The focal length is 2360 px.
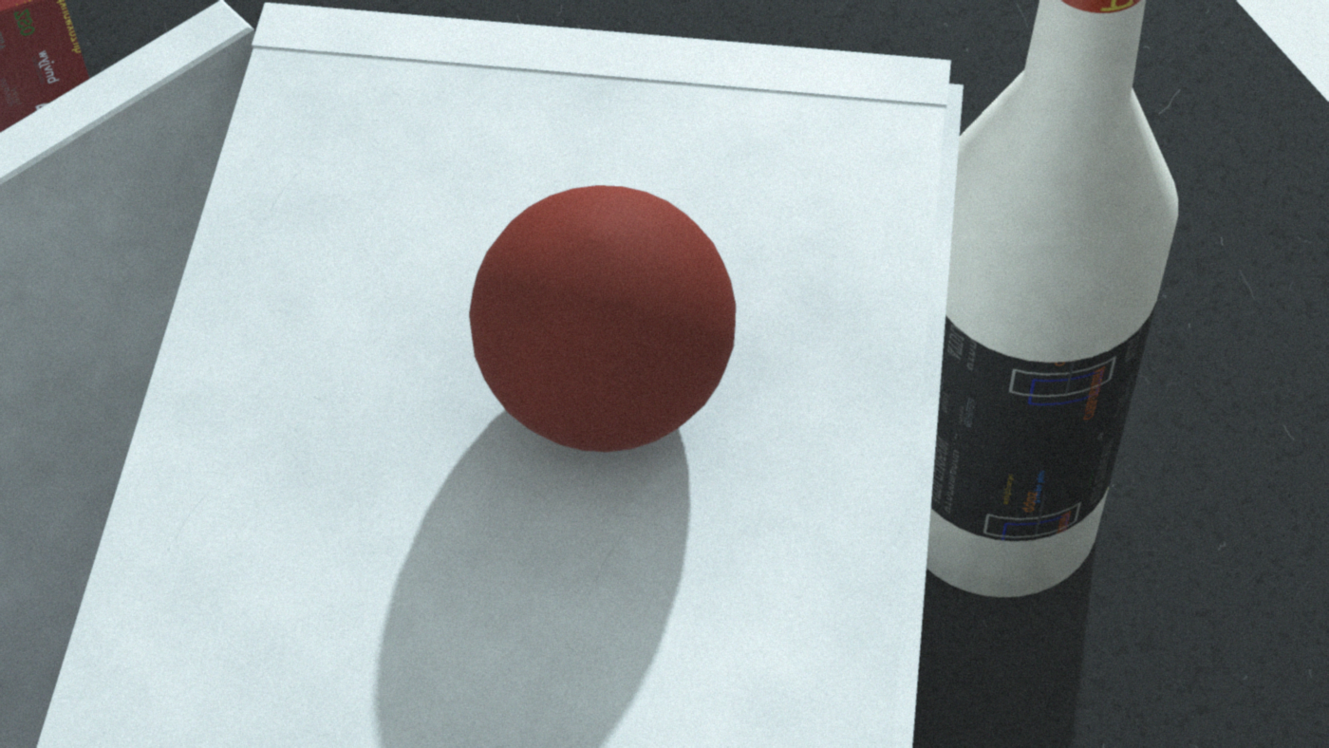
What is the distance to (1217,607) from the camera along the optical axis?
86.6cm

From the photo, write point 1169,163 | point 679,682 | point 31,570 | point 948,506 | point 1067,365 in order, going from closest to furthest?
point 679,682, point 31,570, point 1067,365, point 948,506, point 1169,163

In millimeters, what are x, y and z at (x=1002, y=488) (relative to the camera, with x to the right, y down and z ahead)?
(116, 39, 810)

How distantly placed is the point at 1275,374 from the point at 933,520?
0.170m

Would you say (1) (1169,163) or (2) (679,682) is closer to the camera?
(2) (679,682)

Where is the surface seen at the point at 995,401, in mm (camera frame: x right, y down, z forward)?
(108, 9, 771)

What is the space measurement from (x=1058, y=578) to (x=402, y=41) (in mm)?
386

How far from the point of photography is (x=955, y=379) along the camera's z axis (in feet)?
2.546

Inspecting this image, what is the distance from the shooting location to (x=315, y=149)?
568 mm

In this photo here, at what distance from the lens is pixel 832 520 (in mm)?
505

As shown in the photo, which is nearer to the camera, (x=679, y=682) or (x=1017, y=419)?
(x=679, y=682)

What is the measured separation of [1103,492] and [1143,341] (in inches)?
3.55

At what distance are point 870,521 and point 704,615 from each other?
4.2cm

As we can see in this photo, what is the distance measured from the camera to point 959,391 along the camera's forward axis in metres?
0.779

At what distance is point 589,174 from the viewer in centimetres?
56.2

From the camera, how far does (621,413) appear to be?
18.99 inches

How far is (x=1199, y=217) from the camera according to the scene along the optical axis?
0.971 metres

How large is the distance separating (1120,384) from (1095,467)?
47mm

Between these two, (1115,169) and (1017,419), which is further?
(1017,419)

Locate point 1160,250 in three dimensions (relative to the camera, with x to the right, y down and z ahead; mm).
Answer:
(152, -38, 725)

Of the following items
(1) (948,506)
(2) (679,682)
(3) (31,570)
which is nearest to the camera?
(2) (679,682)

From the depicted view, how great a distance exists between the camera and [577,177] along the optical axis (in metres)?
0.561

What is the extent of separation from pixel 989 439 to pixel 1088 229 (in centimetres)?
10.7
